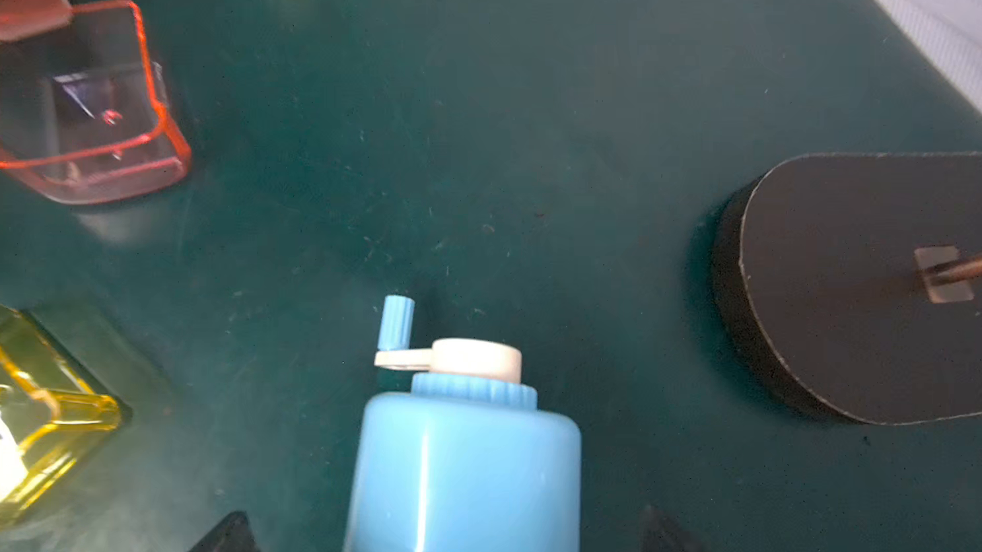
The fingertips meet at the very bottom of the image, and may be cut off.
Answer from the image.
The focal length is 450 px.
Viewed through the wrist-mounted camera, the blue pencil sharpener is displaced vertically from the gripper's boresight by 0.3 cm up.
